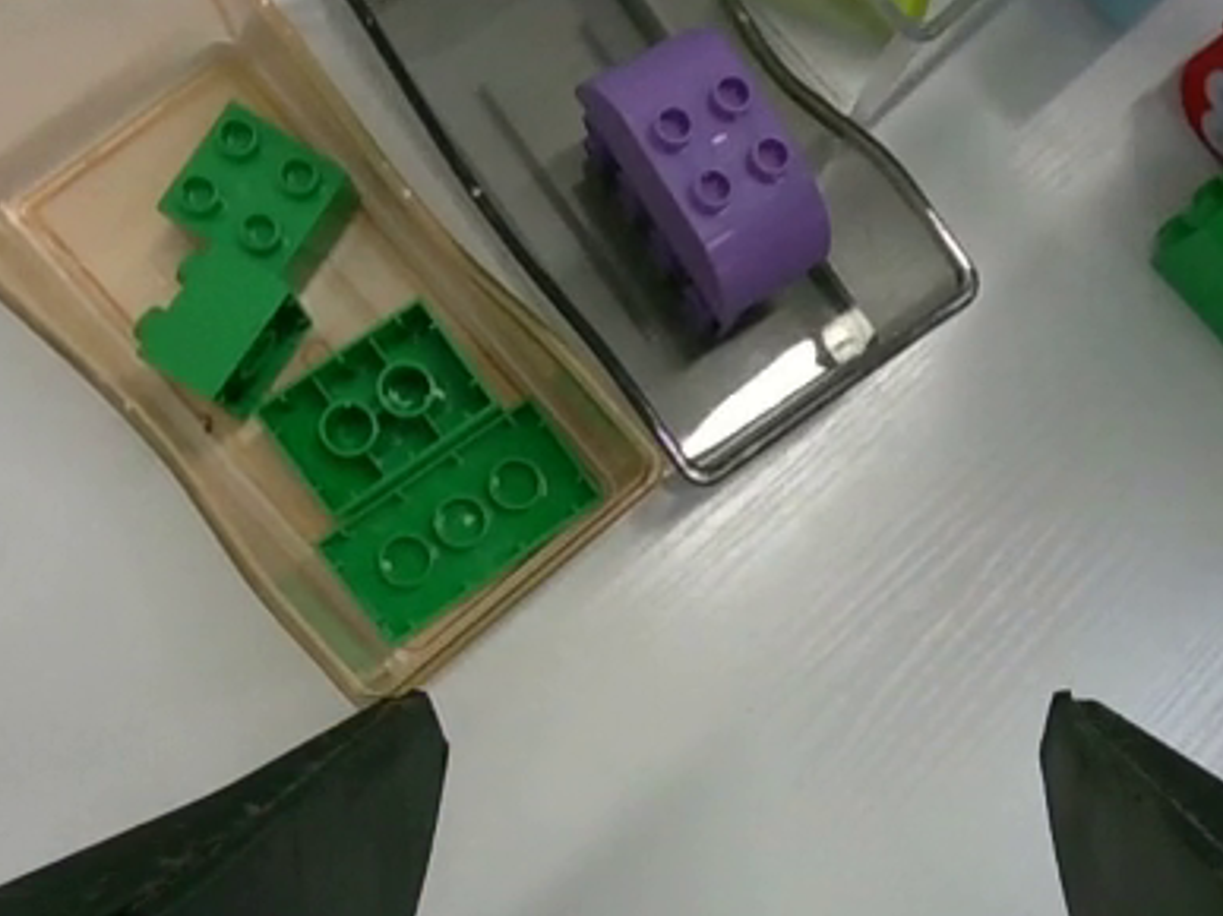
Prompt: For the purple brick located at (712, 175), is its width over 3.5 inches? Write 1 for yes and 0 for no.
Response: 0

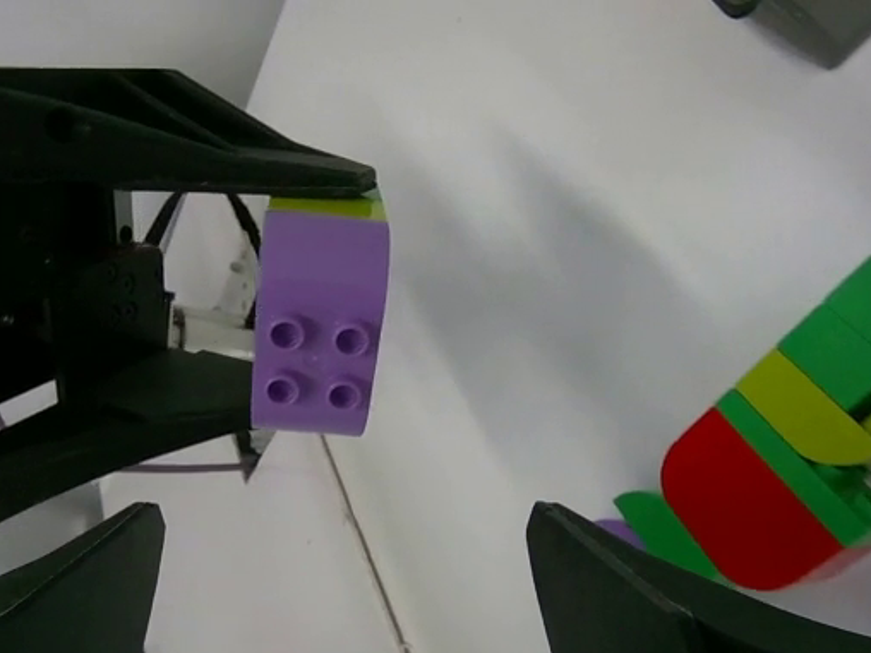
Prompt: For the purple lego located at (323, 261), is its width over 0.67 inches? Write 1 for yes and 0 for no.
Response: 1

